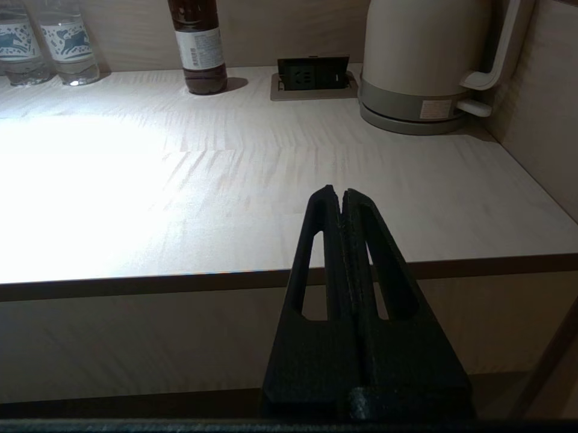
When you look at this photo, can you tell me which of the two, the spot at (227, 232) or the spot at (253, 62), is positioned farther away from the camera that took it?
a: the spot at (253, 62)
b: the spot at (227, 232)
a: the spot at (253, 62)
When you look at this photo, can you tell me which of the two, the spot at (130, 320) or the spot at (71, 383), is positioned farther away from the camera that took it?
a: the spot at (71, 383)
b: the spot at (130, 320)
a: the spot at (71, 383)
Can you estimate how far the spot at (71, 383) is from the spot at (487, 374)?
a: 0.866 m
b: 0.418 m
b: 0.418 m
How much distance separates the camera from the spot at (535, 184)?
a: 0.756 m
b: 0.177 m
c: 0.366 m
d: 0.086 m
c: 0.366 m
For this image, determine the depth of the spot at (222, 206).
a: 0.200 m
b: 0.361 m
b: 0.361 m
